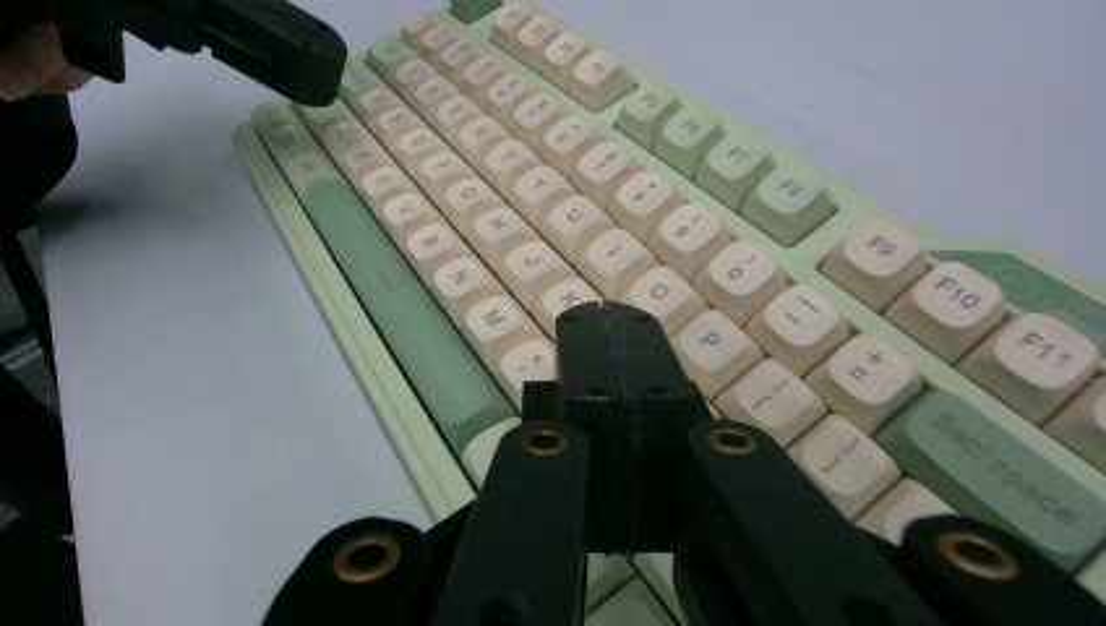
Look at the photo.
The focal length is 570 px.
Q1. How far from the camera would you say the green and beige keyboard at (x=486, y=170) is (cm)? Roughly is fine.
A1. 19 centimeters

